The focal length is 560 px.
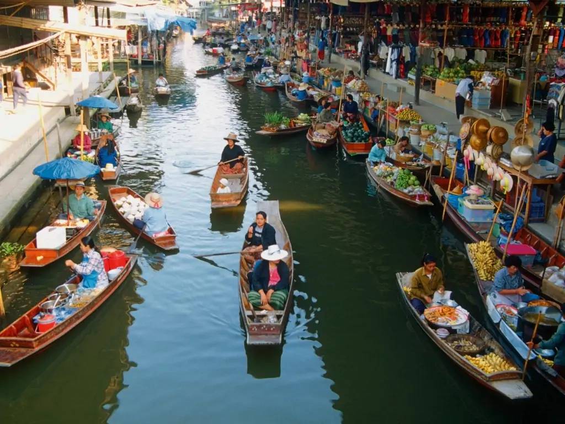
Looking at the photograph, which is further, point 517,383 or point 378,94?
point 378,94

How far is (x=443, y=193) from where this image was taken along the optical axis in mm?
13844

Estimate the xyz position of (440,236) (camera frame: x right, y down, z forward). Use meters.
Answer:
(3.68, 0.57, 13.17)

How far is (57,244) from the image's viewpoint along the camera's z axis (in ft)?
35.4

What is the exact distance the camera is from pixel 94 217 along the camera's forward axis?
1223 centimetres

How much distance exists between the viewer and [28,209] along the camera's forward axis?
13633 millimetres

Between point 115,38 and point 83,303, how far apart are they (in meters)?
14.0

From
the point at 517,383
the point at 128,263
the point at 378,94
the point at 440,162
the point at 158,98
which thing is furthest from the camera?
the point at 158,98

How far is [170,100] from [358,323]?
71.5 feet

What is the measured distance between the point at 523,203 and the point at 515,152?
4.63 feet

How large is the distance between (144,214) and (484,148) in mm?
7607

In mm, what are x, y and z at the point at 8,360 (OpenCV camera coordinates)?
(-3713, 2015, 7641)

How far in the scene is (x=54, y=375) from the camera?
26.8ft

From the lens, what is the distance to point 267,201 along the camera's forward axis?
42.2 ft

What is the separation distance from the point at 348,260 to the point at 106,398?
589cm

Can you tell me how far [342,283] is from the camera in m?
11.0

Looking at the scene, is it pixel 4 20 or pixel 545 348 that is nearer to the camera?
pixel 545 348

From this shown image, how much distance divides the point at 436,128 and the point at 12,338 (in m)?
13.4

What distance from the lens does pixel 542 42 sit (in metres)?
20.9

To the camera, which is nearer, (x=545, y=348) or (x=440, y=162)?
(x=545, y=348)

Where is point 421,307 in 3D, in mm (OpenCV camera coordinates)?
(2209, 1515, 8977)

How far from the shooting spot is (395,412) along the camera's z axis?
24.9 feet

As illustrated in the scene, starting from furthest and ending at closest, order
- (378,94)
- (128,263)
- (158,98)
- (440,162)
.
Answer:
(158,98), (378,94), (440,162), (128,263)
